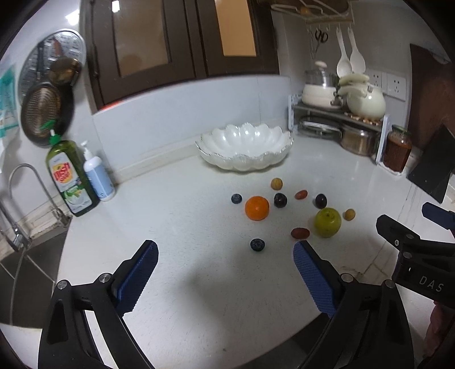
A curtain drawn sideways across the camera's view hides the green fruit located at x=327, y=220 sooner than the dark round fruit located at x=256, y=243. Was it drawn from the right or left?
a: right
b: left
a
Which way would a fan aimed from the green fruit located at x=327, y=220 at the blueberry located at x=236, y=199 push the air, right or left as seen by the camera?
a: left
b: right
a
